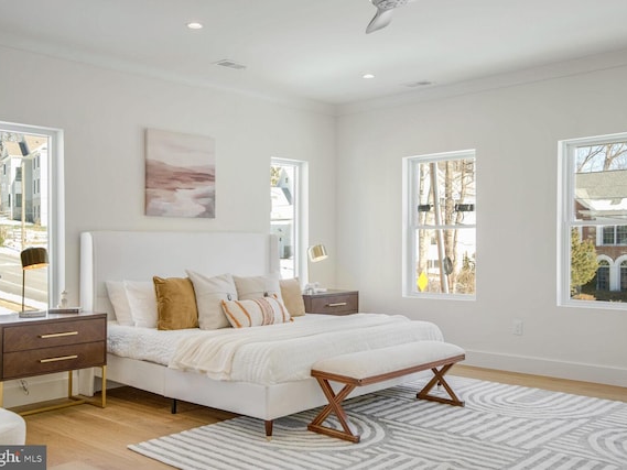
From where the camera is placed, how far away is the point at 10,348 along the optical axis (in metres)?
4.09

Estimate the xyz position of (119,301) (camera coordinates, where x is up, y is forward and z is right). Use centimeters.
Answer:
(-50, 496, -147)

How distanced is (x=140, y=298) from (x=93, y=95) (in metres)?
1.66

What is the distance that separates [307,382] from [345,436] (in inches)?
15.3

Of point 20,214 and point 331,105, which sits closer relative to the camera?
point 20,214

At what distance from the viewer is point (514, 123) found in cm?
582

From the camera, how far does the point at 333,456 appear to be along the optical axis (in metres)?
3.46

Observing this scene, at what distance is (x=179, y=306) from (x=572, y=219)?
339 centimetres

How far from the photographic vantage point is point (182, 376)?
4.20 m

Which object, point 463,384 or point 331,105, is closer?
point 463,384

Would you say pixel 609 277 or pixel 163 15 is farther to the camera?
pixel 609 277

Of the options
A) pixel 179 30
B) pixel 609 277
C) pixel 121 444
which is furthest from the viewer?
pixel 609 277

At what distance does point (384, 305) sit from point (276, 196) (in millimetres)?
1604

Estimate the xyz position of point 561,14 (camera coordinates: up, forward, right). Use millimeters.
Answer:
(1457, 4274, 1639)

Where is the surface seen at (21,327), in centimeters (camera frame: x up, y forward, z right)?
(-59, 414, -185)

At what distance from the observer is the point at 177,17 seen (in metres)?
4.29

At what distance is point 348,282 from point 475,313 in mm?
1562

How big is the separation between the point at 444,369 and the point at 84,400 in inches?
103

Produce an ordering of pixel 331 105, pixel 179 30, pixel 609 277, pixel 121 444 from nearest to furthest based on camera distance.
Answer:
pixel 121 444, pixel 179 30, pixel 609 277, pixel 331 105

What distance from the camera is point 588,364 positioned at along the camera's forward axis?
5.33 meters

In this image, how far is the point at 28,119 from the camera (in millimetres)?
4765

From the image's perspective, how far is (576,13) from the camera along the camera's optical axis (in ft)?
14.0

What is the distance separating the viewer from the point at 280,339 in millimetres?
4078
